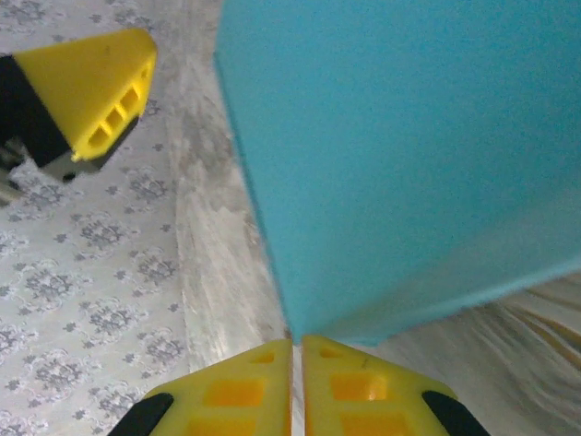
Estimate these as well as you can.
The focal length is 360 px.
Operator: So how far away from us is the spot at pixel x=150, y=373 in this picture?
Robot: The distance from the camera to the spot at pixel x=150, y=373 is 50.4 centimeters.
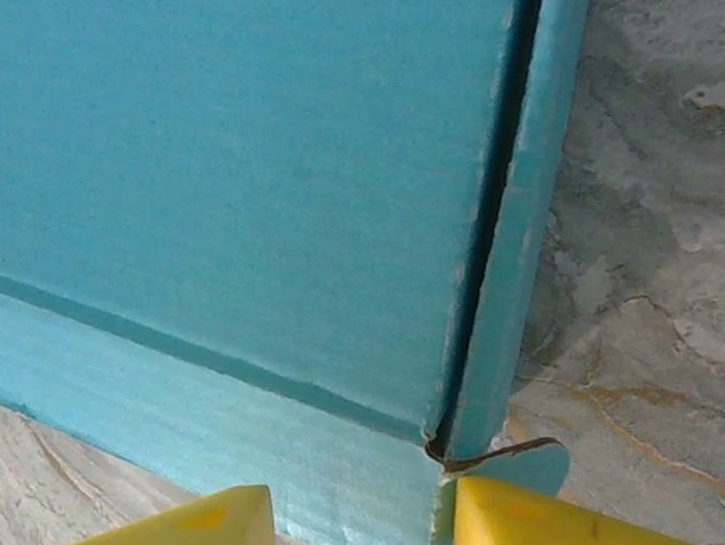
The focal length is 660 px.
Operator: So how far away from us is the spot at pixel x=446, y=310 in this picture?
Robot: The distance from the camera to the spot at pixel x=446, y=310 is 8.7 centimeters.
